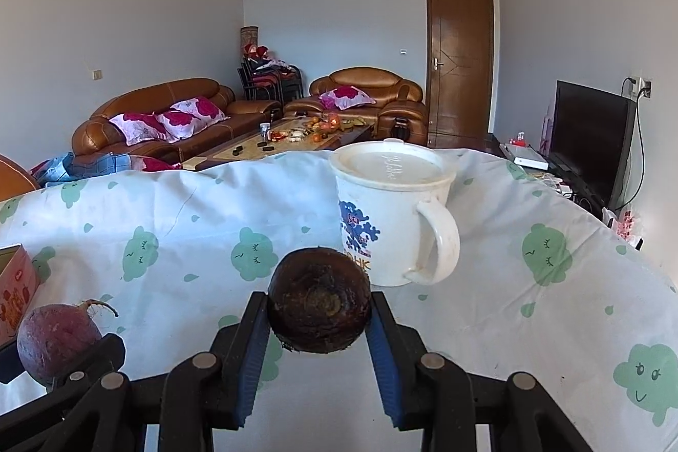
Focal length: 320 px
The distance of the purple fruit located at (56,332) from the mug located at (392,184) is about 20.8 cm.
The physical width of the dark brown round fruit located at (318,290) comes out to 3.6 cm.
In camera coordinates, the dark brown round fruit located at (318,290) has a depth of 10.8 cm.
